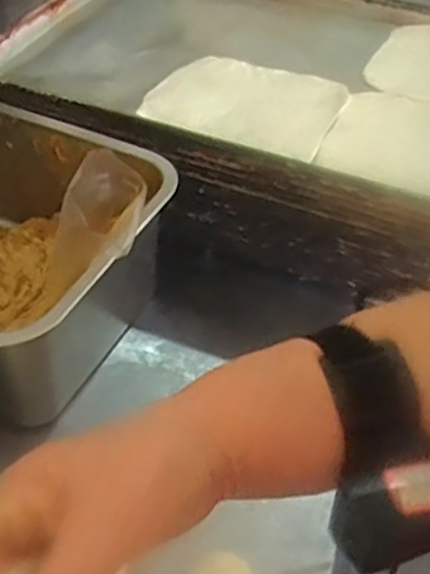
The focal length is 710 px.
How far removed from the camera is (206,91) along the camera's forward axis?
2.516ft

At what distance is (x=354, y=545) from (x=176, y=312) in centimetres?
45.2

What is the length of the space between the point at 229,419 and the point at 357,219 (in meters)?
0.41

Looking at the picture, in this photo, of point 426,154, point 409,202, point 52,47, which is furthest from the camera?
point 52,47

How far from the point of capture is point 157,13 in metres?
0.99

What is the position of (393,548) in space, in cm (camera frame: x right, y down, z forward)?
(7.1, 10.4, 28.7)

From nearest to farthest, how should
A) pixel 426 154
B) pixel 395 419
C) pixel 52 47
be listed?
1. pixel 395 419
2. pixel 426 154
3. pixel 52 47

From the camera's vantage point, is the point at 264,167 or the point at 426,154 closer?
the point at 264,167

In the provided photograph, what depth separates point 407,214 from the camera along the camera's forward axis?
25.14 inches

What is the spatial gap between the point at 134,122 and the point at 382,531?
50.1 cm

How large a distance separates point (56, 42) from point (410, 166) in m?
0.46

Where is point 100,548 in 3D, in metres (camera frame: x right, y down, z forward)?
(-0.040, 0.091, 0.252)

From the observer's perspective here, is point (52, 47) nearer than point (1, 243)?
No

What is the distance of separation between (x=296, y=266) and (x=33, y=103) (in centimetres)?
31.9

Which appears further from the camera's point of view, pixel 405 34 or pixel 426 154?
pixel 405 34

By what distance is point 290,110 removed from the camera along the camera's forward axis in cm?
75.4

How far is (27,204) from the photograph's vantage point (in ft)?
2.61

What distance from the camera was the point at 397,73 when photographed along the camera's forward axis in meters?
0.79

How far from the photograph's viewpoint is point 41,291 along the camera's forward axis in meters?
0.67

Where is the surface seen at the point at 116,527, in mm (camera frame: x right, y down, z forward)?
(-35, 86, 256)

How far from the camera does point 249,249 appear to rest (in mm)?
748

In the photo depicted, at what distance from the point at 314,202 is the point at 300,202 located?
1.4 cm

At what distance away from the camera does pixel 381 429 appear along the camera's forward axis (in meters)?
0.31
